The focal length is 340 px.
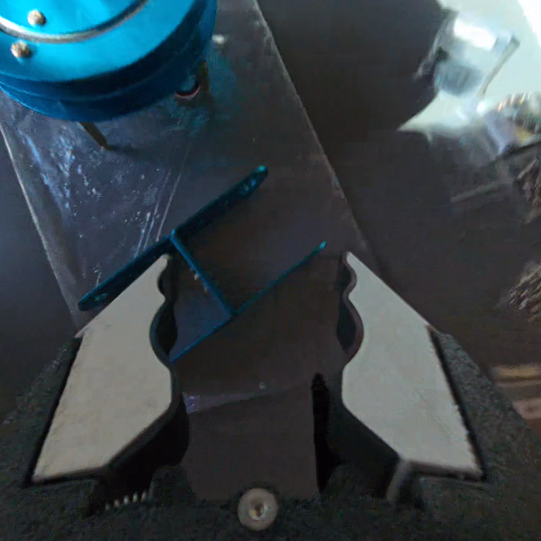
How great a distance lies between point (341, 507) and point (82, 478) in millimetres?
44

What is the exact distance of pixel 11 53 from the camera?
135 millimetres

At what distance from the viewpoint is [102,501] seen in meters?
0.056

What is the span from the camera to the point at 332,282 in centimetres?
20.4

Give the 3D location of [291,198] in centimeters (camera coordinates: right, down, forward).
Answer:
(1.2, -4.3, 21.1)

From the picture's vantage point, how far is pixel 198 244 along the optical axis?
0.672 feet

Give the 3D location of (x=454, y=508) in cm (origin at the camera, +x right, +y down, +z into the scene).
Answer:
(2.9, 3.8, 5.3)

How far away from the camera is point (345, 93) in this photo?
0.222 meters

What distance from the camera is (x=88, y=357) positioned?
0.266ft

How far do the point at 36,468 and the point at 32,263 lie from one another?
0.178m

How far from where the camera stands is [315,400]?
193mm

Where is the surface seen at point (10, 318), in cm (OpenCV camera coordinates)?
(-15.2, 2.9, 19.5)

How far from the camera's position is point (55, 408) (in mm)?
68

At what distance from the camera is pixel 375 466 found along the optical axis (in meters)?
0.065
